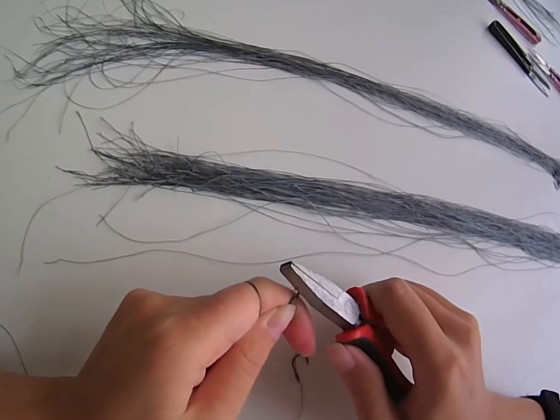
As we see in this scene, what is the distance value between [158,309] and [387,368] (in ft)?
0.334

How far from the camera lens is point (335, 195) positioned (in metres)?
0.220

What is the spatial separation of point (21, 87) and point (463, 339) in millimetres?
296

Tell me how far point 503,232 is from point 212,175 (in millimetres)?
221

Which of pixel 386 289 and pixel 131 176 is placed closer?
pixel 386 289

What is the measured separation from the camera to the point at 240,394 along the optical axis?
122 millimetres

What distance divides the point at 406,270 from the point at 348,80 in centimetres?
13.4

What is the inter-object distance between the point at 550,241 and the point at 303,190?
236 millimetres

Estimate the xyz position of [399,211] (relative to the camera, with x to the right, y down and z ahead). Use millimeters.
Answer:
(78, 2, 230)

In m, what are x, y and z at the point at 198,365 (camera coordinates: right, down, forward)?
(-0.026, 0.052, 0.112)

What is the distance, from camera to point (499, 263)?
0.799ft

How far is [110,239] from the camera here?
0.187m

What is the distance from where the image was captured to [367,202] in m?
0.224

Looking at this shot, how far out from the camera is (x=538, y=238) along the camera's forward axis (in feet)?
0.840

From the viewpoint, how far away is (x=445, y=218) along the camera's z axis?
23.4 cm

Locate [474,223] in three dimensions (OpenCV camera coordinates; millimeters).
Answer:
(142, 13, 240)

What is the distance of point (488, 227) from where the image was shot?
24.4cm

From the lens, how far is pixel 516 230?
25.0 centimetres

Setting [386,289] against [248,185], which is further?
[248,185]

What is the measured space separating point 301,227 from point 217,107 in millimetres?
89
